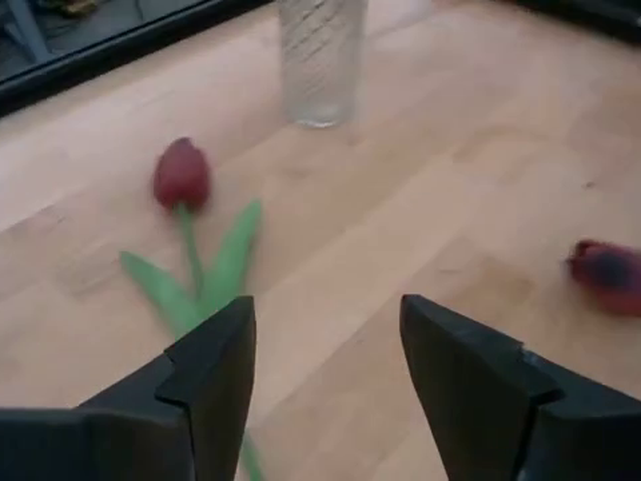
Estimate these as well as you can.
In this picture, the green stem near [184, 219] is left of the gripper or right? Left.
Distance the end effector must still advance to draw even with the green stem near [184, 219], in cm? 14.9 cm.
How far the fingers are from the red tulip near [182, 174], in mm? 167 mm.
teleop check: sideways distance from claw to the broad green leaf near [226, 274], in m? Left: 0.041 m.
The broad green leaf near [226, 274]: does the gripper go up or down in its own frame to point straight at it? Down.
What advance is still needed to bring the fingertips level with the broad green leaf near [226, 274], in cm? 10.6 cm.
